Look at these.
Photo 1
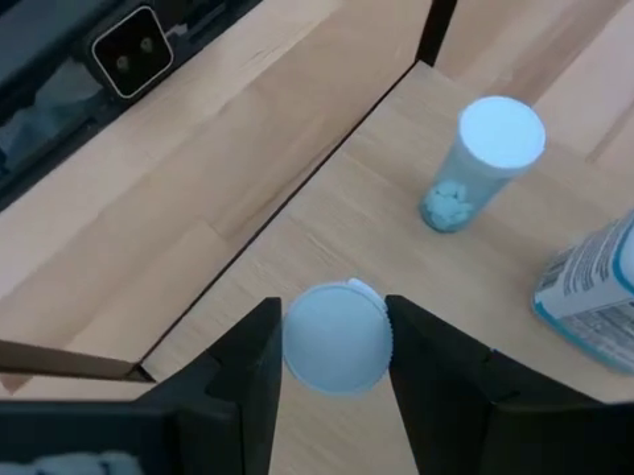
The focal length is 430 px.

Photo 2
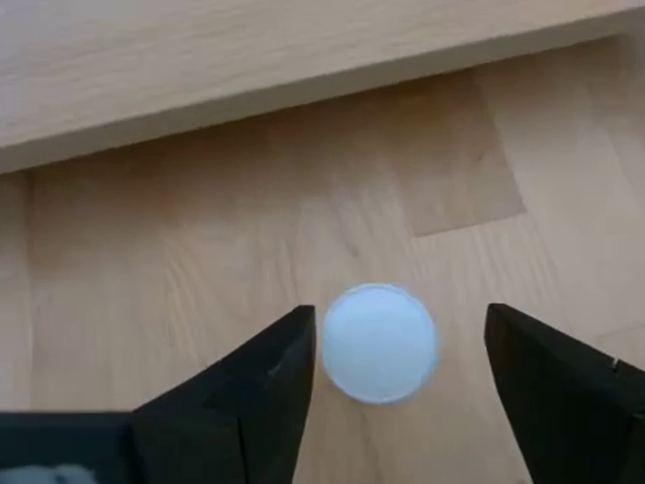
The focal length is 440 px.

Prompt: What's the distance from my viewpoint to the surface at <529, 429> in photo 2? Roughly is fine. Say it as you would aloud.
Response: eighty-one millimetres

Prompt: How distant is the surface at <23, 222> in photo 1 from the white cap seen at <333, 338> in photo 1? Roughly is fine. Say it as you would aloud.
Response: two hundred twenty-four millimetres

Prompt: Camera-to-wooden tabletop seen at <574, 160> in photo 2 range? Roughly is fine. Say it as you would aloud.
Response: one hundred seventy-five millimetres

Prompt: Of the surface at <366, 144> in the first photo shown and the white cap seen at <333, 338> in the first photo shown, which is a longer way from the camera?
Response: the surface at <366, 144> in the first photo shown

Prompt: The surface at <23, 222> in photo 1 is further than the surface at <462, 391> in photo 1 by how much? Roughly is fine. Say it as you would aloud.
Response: one hundred sixty-nine millimetres

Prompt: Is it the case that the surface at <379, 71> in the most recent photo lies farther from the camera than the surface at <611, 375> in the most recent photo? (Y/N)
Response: Y

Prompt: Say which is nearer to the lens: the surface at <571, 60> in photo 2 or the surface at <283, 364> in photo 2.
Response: the surface at <283, 364> in photo 2

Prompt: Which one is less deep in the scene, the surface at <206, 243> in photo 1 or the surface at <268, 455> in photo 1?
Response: the surface at <268, 455> in photo 1

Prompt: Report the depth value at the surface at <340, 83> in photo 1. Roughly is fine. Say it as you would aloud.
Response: two hundred seventy-two millimetres

